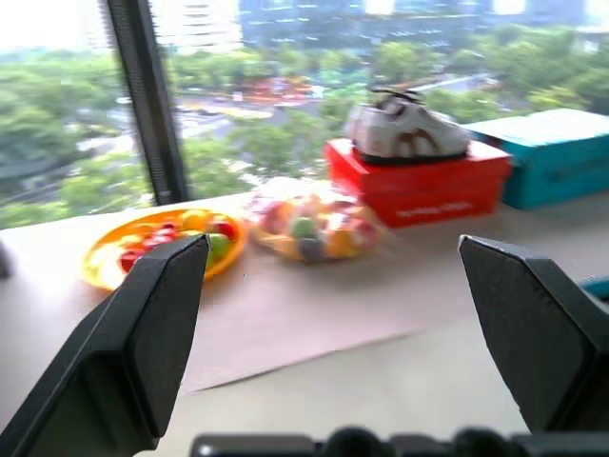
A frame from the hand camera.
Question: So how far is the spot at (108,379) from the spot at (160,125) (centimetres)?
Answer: ~79.7 centimetres.

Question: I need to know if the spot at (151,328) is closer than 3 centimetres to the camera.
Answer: No.

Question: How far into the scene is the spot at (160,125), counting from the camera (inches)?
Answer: ~30.4 inches.

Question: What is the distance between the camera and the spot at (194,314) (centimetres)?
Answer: ~8.9 centimetres.

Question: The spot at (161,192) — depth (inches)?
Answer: ~31.9 inches.

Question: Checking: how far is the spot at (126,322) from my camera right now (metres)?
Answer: ~0.063 metres.

